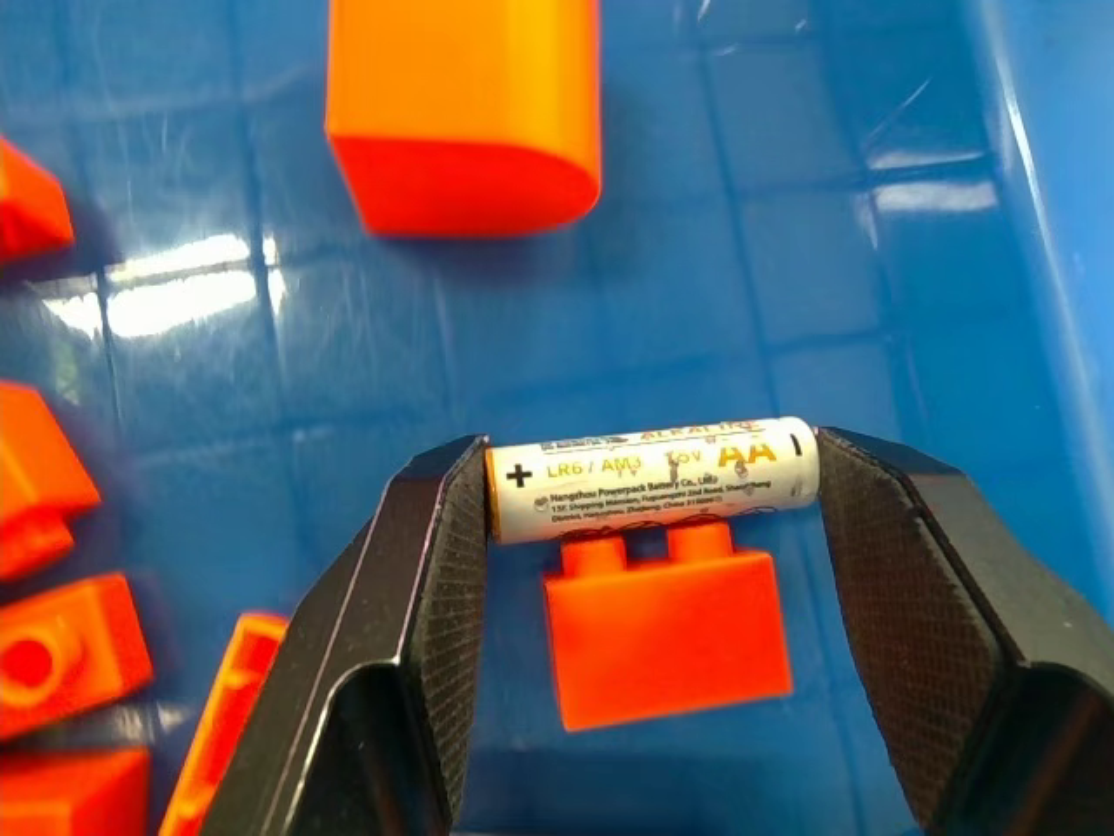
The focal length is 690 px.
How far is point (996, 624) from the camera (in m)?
0.06
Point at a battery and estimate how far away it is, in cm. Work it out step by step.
Pixel: (653, 476)
Edges: (648, 432), (658, 524)
Size in the image = √((658 − 648)² + (524 − 432)²) = 93 px
Real size ≈ 1.4 cm
Distance = focal length × real size ÷ size in the image = 690 × 1.4 ÷ 93 = 10.4 cm
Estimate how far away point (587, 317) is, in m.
0.12
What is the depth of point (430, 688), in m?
0.07
